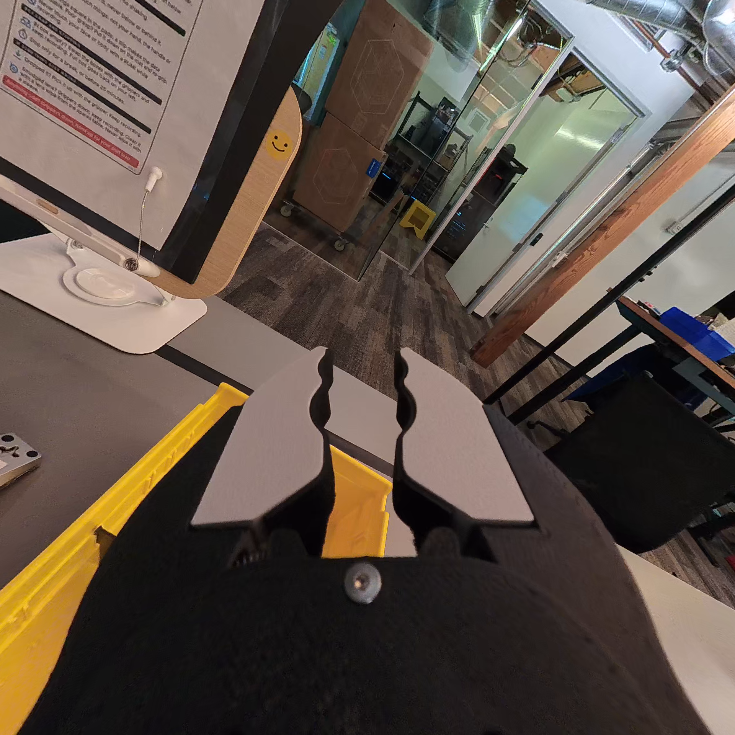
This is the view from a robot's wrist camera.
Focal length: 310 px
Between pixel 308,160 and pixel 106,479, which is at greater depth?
Pixel 308,160.
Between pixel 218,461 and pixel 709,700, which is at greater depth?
Pixel 709,700.
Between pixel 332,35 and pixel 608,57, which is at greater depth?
Pixel 332,35.
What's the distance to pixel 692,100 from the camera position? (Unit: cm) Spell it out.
Two hundred eighty-one centimetres.
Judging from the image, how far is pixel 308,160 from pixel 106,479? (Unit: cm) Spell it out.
Two hundred ninety-eight centimetres.
